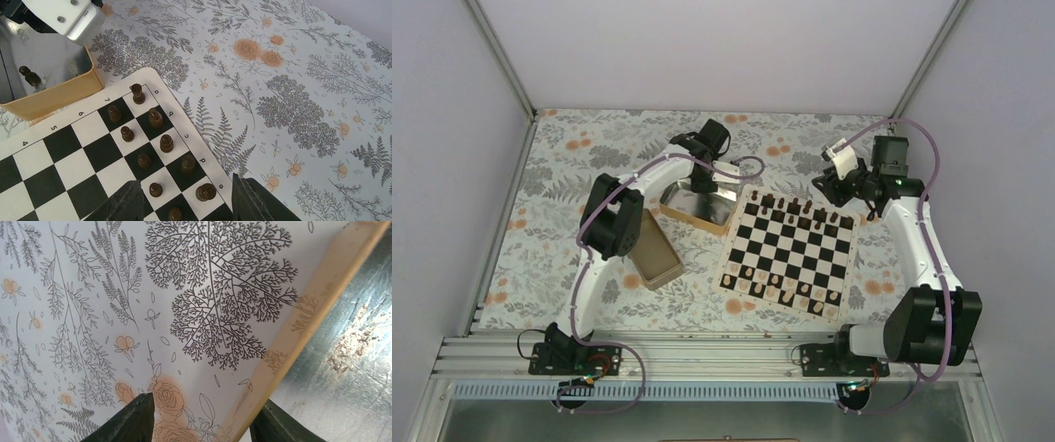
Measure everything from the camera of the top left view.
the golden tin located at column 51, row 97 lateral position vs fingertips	Left 17.0 cm
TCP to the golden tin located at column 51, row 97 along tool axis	18.5 cm
